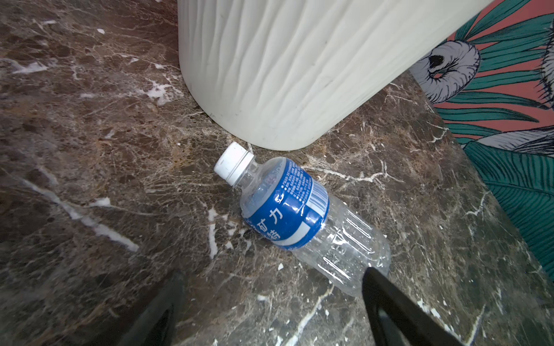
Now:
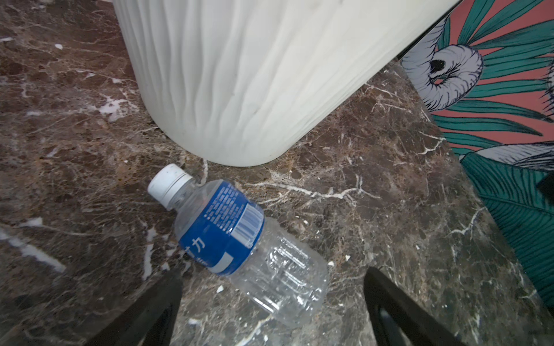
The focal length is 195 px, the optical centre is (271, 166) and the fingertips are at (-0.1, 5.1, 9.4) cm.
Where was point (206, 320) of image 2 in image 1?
[273, 296]
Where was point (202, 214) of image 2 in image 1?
[279, 185]
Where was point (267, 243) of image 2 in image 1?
[336, 214]
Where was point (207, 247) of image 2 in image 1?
[285, 218]
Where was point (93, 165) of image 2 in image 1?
[149, 147]
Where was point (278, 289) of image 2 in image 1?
[350, 257]
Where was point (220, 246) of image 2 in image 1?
[297, 216]
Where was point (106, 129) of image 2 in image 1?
[156, 113]
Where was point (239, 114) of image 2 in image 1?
[309, 88]
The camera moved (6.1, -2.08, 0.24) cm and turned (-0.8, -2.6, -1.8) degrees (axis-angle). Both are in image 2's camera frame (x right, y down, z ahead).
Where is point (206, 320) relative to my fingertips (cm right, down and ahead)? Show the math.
Match in image 1: (273, 296)
Lens distortion: small
With the camera's turn undone = (273, 296) rotated by (0.8, 2.6, 1.8) degrees = (278, 292)
Parallax in x = 278 − 206 = 72 px
Pixels from centre = 278 − 271 = 7 px
Depth = (focal length × move right − pixels from centre × move ahead) / parallax = (195 × 6.1 − 7 × 0.24) / 72 = (1189.5 − 1.68) / 72 = 1187.82 / 72 = 16.5 cm
Right of the camera ≈ -5.5 cm
Down from the camera ≈ 12.2 cm
Offset = (right, down, depth) − fingertips = (-5.5, 12.2, 16.5) − (-0.1, 5.1, 9.4) = (-5.4, 7.1, 7.1) cm
Between the fingers? no
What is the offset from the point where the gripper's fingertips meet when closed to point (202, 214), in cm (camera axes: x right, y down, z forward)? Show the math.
Match in image 1: (279, 185)
Lens distortion: small
With the camera's turn undone = (279, 185) rotated by (0.8, 2.6, 1.8) degrees = (287, 183)
Parallax in x = 287 − 202 = 85 px
Pixels from centre = 287 − 271 = 16 px
Depth = (focal length × move right − pixels from centre × move ahead) / parallax = (195 × 6.1 − 16 × 0.24) / 85 = (1189.5 − 3.84) / 85 = 1185.66 / 85 = 13.9 cm
Right of the camera ≈ -4.9 cm
Down from the camera ≈ 3.2 cm
Offset = (right, down, depth) − fingertips = (-4.9, 3.2, 13.9) − (-0.1, 5.1, 9.4) = (-4.8, -1.9, 4.5) cm
Between the fingers? no
